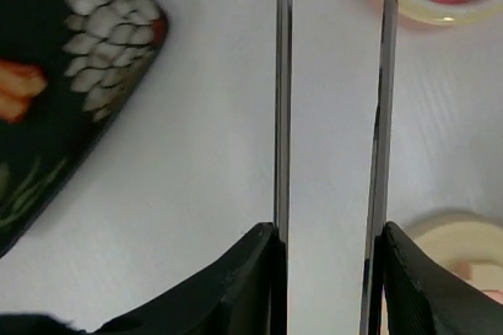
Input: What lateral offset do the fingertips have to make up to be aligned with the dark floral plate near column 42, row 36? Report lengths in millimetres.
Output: 169 millimetres to the left or so.
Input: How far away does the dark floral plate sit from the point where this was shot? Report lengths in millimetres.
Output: Its depth is about 282 millimetres.
